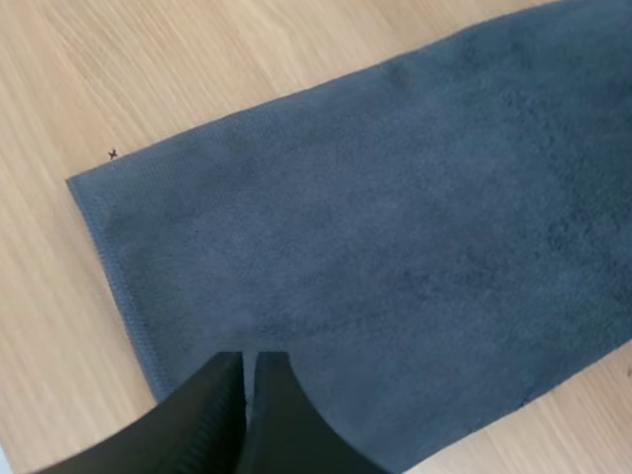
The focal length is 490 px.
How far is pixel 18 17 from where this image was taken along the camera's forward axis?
258mm

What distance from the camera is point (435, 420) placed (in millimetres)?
233

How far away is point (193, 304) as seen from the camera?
0.229m

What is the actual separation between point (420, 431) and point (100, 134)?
0.216 m

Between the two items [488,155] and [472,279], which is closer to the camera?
[472,279]

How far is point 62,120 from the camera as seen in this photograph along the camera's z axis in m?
0.247

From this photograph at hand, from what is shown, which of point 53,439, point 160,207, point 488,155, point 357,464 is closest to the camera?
point 357,464

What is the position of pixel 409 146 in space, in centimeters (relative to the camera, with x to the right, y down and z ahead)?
(5.1, -5.0, 27.2)

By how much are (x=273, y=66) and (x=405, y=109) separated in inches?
3.09

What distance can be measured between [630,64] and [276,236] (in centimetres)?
23.9

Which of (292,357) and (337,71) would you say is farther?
(337,71)

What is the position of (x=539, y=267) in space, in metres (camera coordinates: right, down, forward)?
(0.120, 0.017, 0.265)

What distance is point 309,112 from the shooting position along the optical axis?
0.882 feet

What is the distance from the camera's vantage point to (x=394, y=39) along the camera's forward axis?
0.297 metres

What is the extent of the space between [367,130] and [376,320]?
0.342ft

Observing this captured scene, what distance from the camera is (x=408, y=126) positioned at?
27.6cm

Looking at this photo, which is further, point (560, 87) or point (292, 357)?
point (560, 87)

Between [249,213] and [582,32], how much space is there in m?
0.231

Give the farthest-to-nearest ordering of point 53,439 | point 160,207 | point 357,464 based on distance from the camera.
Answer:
point 160,207 > point 53,439 > point 357,464

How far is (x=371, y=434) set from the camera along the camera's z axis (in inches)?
8.77

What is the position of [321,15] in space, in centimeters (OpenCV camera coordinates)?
(0.3, -13.1, 29.2)

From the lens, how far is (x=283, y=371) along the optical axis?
110 mm

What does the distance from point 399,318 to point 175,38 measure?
194 millimetres
